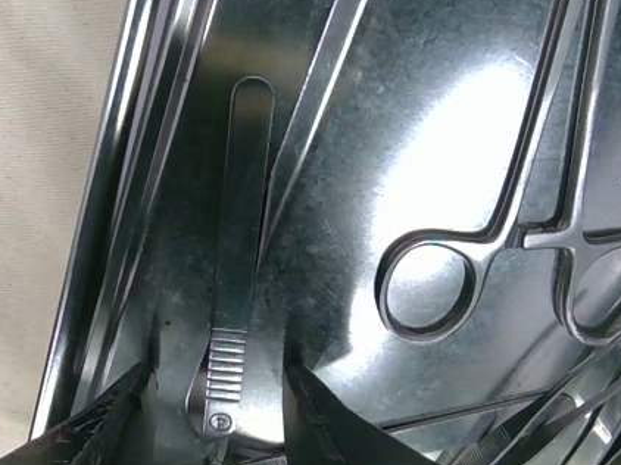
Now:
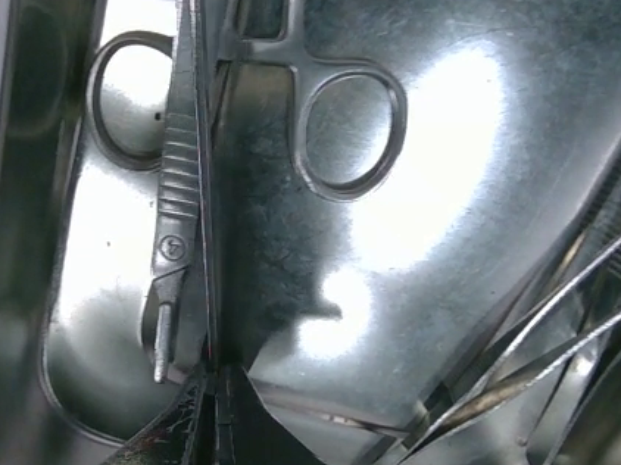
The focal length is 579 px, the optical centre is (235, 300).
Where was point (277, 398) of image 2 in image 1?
hidden
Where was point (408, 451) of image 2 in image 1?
out of view
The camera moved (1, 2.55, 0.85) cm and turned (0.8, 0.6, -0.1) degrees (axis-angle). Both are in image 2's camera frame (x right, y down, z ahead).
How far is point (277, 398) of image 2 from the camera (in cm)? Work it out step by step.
In image 1: hidden, so can't triangulate
Estimated depth ≈ 15.5 cm
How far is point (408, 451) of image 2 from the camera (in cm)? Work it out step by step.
In image 1: out of view, so can't triangulate
Estimated depth ≈ 15.9 cm
